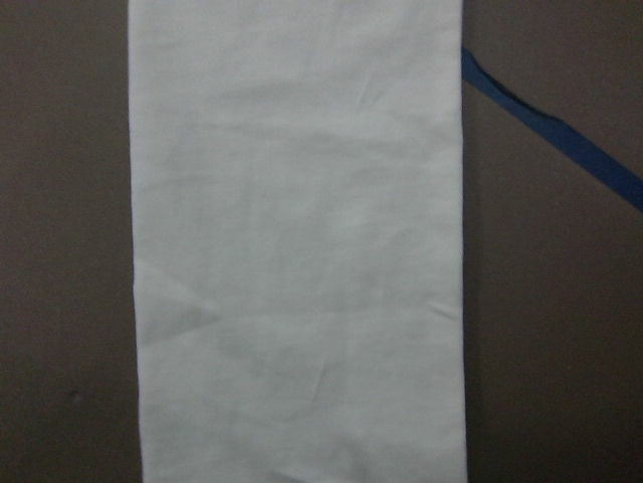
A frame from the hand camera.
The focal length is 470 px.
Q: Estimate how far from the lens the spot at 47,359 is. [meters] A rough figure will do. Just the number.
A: 0.18
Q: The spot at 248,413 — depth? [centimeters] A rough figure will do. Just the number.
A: 18
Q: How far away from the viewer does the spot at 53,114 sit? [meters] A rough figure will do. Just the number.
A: 0.19
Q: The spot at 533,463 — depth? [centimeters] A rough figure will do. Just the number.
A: 17
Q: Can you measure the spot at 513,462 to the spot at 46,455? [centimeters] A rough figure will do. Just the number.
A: 18
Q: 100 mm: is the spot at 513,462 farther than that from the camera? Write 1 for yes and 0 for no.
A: 1
